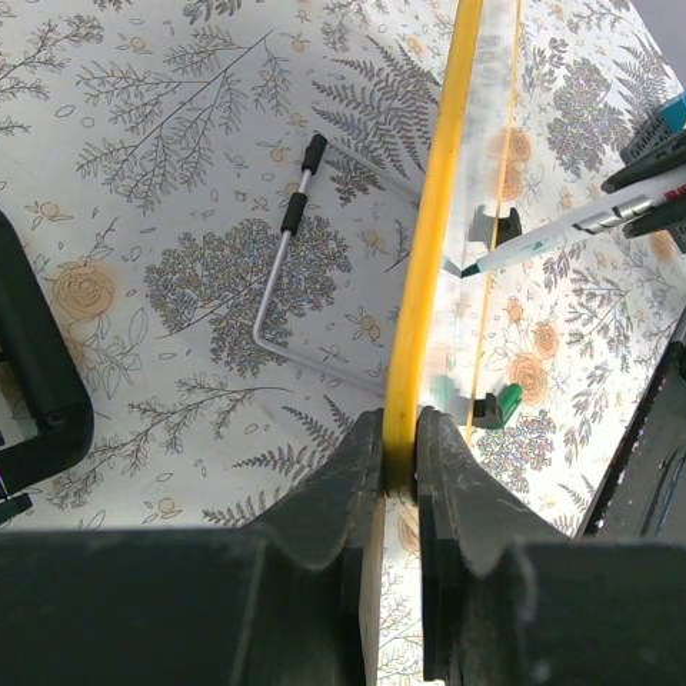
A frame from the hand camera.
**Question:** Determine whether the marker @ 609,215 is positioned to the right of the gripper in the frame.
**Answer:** Yes

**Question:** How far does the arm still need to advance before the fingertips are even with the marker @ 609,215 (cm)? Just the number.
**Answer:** 7.5

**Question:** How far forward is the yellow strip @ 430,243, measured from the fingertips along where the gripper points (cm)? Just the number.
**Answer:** 1.9

